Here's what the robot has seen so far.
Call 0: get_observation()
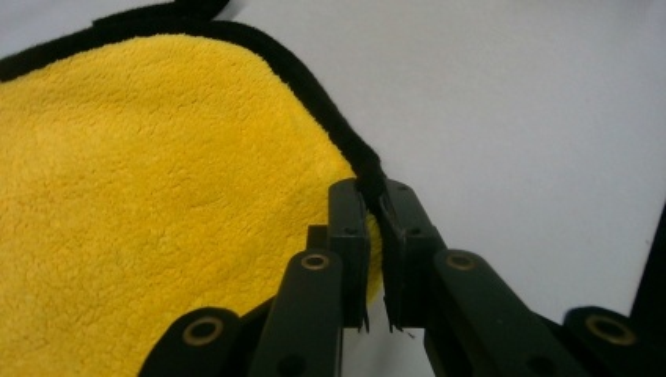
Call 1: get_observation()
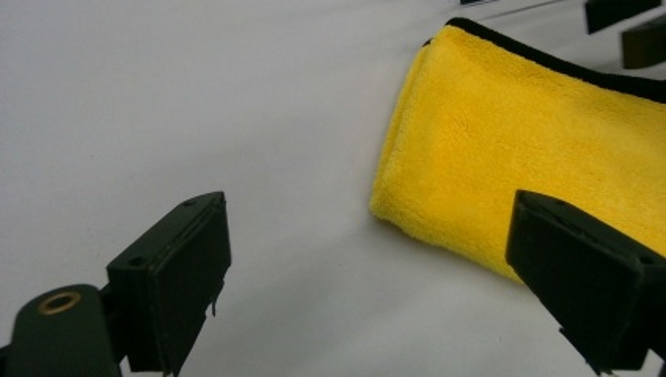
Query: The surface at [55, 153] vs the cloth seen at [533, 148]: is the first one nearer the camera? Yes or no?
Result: yes
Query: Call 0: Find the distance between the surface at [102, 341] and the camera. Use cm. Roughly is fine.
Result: 8 centimeters
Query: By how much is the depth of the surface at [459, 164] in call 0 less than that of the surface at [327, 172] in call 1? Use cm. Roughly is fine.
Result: 3 centimeters
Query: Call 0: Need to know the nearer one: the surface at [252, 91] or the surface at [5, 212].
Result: the surface at [5, 212]
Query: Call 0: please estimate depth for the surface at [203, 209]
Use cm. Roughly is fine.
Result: 10 centimeters
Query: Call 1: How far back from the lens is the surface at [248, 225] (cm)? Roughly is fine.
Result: 15 centimeters
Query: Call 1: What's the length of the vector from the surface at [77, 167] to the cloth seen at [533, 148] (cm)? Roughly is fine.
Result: 24 centimeters
